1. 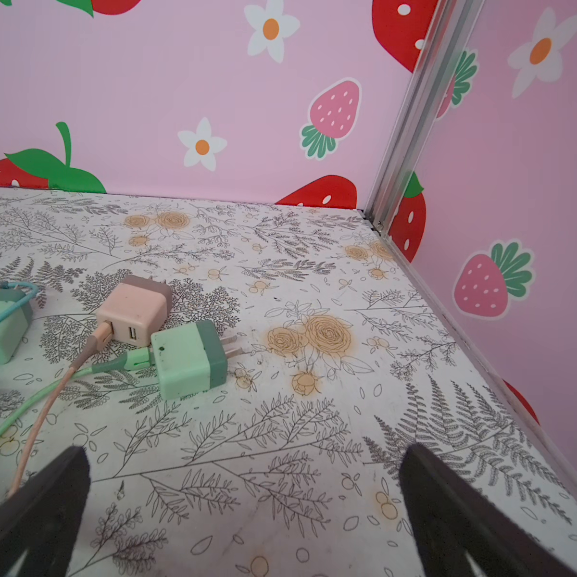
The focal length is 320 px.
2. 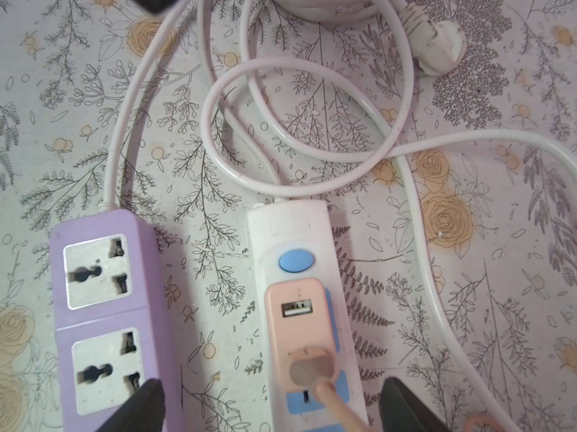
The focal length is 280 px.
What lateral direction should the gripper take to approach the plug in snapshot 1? left
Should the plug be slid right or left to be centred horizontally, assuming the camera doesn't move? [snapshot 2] left
